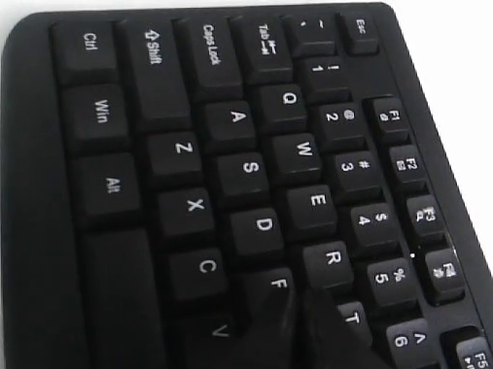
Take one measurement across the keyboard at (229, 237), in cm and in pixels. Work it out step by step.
Real size ≈ 14.6 cm
Edges: (2, 240), (474, 234)
Size in the image = √((474 - 2)² + (240 - 234)²) = 472 px
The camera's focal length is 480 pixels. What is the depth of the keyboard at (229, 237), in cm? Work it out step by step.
Distance = focal length · real size / size in the image = 480 · 14.6 / 472 = 14.8 cm
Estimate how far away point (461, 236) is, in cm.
16.3
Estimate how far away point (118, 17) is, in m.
0.16
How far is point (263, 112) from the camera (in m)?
0.16
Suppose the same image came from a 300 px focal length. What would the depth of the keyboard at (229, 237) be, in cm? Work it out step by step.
Distance = focal length · real size / size in the image = 300 · 14.6 / 472 = 9.3 cm
